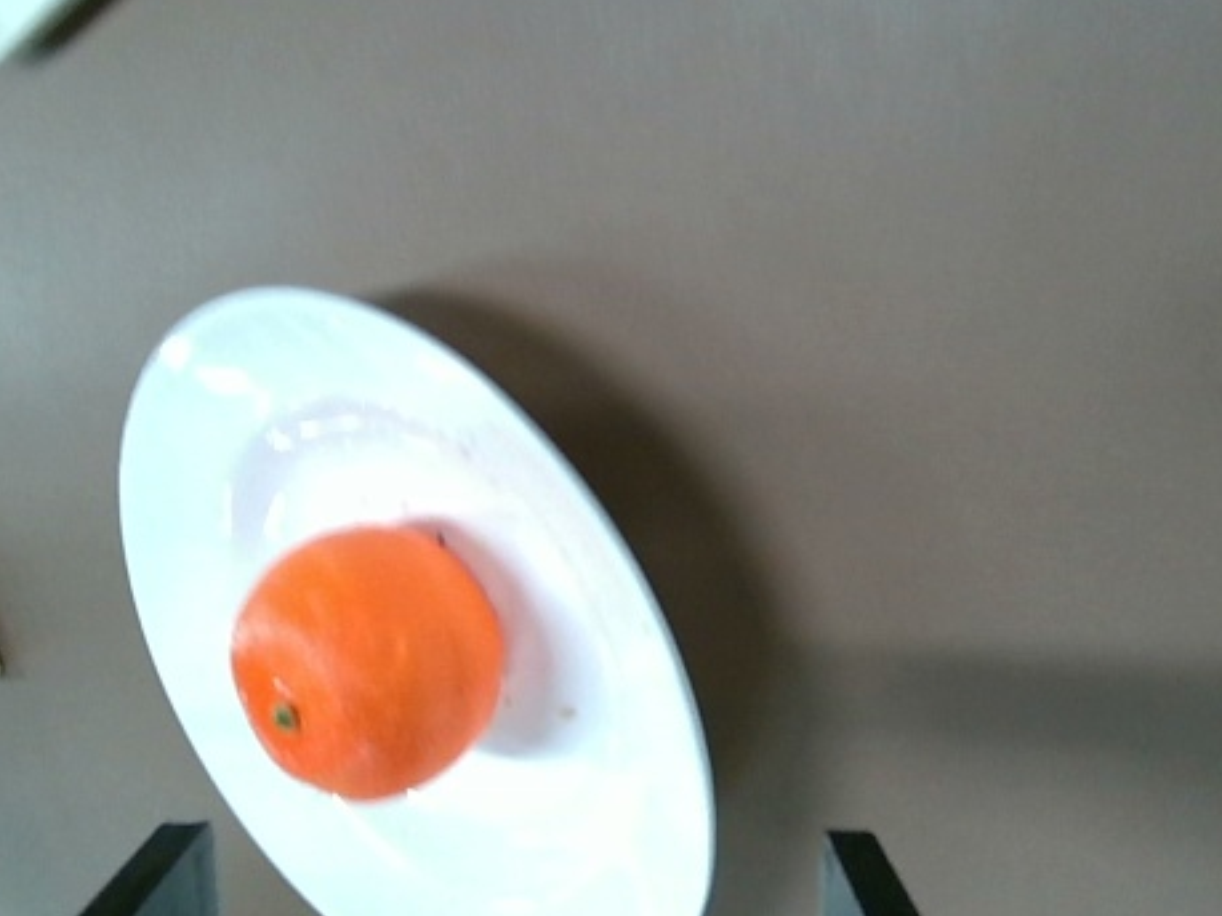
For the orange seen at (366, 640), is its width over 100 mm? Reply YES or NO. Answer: NO.
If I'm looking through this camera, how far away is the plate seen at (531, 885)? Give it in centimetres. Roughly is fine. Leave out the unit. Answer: 30
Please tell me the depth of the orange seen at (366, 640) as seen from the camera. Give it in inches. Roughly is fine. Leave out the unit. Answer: 10
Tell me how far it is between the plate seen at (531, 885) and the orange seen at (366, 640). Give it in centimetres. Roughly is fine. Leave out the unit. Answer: 10
